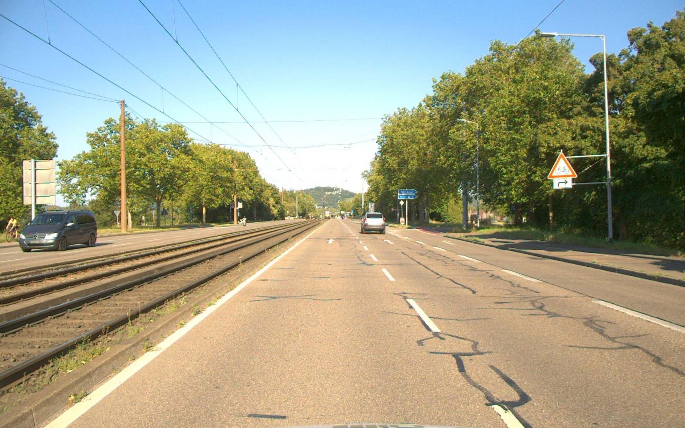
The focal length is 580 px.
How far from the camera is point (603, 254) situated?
65.6 ft

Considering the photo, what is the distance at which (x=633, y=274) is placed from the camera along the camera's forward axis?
602 inches

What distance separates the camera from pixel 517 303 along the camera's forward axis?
9984 mm

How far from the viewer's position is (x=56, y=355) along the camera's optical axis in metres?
6.39

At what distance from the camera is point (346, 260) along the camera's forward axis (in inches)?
765

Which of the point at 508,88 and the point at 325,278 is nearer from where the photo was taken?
the point at 325,278

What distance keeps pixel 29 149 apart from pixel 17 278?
52.5 m

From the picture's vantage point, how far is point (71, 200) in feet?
216

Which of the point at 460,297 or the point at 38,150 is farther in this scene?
the point at 38,150

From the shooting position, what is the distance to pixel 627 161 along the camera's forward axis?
2423cm

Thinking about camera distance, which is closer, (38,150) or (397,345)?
(397,345)

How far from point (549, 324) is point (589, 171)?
20.5m

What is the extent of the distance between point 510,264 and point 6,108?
6060 centimetres

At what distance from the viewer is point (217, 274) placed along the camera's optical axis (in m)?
15.3

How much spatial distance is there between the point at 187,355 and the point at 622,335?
5.47 m

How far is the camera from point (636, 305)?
998 centimetres

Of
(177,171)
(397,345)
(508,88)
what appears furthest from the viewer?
(177,171)

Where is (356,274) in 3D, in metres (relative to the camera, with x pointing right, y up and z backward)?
(0.23, -1.58, -15.00)

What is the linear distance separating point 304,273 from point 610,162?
50.7ft

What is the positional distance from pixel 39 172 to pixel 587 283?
42994 millimetres

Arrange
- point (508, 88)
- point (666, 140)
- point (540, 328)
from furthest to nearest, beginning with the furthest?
point (508, 88) > point (666, 140) > point (540, 328)

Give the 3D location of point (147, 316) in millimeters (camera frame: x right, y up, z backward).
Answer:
(-3198, -1611, -9179)

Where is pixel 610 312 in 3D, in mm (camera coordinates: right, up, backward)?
(4184, -1558, -9194)
